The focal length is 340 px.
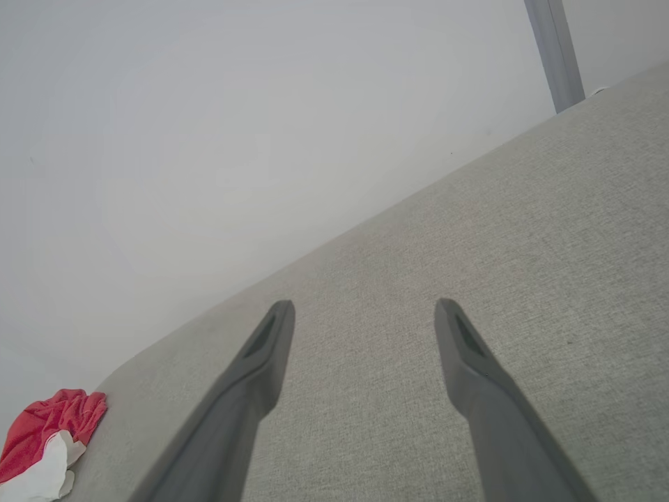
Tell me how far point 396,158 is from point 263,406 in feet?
1.793

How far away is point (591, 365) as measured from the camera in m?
0.170

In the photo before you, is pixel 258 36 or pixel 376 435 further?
pixel 258 36

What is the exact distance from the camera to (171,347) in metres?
0.550

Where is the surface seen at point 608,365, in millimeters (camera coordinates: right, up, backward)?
(140, -59, -165)

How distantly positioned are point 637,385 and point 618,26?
25.18 inches

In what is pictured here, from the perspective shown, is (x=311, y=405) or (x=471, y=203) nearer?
(x=311, y=405)

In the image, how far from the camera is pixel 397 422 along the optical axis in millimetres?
214

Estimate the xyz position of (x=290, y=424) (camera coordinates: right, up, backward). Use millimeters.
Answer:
(-33, -132, -265)

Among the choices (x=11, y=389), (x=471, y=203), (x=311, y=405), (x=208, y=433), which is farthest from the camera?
(x=11, y=389)

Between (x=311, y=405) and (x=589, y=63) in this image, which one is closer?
(x=311, y=405)

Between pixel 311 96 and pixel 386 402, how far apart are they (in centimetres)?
46.0

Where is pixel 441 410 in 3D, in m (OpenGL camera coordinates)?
(0.064, -0.095, -0.202)

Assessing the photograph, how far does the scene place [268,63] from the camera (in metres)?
0.508

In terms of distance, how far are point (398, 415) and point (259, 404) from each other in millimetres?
161

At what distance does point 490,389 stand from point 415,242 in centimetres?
26.7

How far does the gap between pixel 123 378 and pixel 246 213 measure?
1.130 feet

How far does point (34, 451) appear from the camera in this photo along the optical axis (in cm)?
48.2

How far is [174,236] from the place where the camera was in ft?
2.222

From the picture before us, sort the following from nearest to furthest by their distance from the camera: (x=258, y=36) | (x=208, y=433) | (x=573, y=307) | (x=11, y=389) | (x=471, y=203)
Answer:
(x=208, y=433), (x=573, y=307), (x=471, y=203), (x=258, y=36), (x=11, y=389)

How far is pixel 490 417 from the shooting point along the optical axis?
0.069 metres

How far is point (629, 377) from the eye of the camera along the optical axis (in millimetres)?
157

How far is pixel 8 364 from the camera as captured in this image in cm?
90.2
